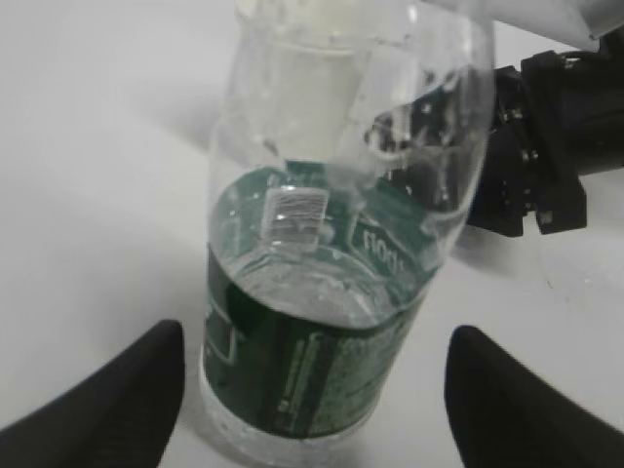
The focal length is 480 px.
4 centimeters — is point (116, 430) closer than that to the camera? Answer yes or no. No
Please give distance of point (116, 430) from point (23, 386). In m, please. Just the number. 0.072
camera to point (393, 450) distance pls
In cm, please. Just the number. 14.2
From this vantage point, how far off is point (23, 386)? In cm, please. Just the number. 13.4
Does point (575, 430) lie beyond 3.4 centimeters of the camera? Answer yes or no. Yes
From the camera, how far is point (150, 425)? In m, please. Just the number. 0.096
